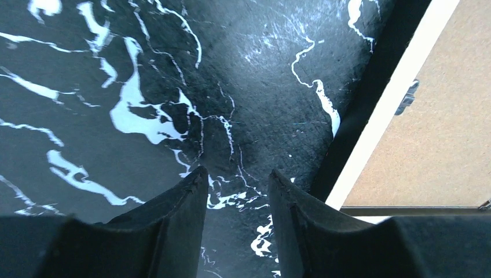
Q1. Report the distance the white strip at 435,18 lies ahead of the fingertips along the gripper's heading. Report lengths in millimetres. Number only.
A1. 37

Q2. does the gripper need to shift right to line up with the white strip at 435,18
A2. yes

